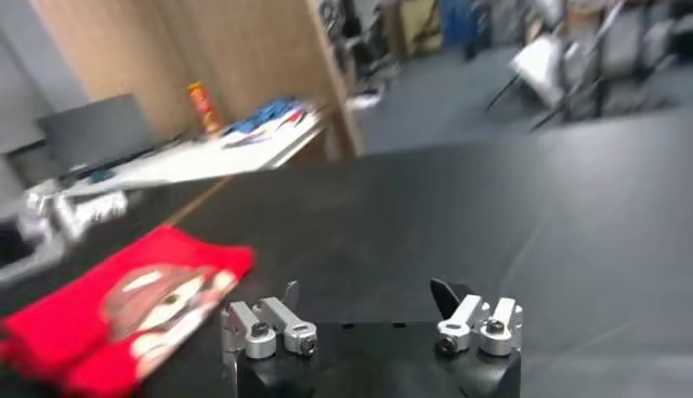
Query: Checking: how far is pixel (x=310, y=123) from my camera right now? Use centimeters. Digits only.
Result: 126.2
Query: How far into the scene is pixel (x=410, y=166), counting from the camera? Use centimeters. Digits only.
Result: 64.9
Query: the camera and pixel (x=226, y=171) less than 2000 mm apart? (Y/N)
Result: Y
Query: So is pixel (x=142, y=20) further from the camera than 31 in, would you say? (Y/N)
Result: Y
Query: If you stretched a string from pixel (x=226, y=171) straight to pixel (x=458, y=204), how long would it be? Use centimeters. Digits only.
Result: 69.2
